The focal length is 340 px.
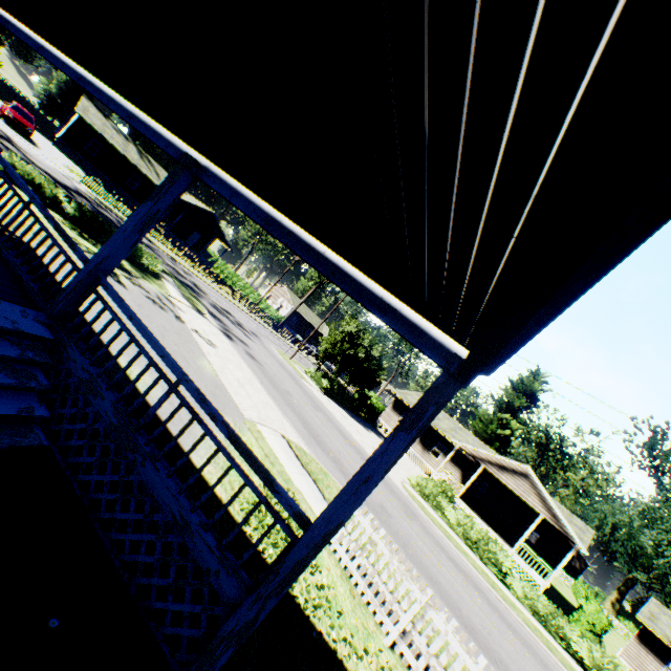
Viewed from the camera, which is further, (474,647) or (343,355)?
(343,355)

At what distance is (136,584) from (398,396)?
36.5 meters

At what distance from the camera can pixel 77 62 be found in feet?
22.0

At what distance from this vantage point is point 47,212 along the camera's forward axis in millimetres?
5848

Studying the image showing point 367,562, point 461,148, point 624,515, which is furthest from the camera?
point 624,515

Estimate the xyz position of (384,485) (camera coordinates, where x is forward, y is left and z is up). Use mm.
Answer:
(17062, -2479, -7651)

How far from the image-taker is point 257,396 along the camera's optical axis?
44.2 ft

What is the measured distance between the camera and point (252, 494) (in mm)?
7266

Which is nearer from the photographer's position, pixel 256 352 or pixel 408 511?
pixel 408 511

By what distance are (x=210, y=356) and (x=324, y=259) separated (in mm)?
10625

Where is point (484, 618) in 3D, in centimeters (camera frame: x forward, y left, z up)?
(1162, -517, -978)

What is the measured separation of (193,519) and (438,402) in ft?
9.79

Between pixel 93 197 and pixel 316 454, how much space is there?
89.3ft

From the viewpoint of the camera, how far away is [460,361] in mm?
3381

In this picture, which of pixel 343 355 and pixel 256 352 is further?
pixel 343 355

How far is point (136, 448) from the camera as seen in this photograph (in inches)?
163

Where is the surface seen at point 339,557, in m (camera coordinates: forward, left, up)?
(7.47, -0.08, -4.94)

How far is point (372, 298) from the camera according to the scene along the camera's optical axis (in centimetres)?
396

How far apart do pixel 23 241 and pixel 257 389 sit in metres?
8.90

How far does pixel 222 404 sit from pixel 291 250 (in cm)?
731

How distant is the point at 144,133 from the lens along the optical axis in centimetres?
584

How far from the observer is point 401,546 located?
1143 cm

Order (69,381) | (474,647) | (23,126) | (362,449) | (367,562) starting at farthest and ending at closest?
1. (23,126)
2. (362,449)
3. (367,562)
4. (474,647)
5. (69,381)
